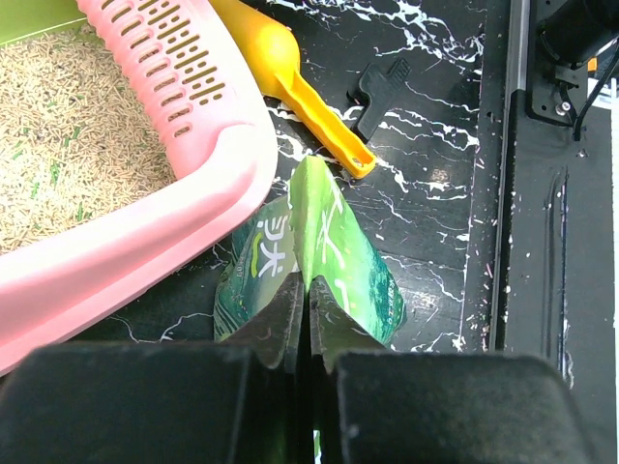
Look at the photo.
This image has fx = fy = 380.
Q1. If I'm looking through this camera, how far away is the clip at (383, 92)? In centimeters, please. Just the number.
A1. 37

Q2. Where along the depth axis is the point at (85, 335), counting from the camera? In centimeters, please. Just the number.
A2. 29

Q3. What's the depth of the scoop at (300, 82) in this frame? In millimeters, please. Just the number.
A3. 345

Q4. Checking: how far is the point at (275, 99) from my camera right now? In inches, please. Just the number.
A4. 14

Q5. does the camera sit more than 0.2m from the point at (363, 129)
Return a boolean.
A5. True

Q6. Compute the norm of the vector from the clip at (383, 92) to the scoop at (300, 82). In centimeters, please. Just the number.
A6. 9

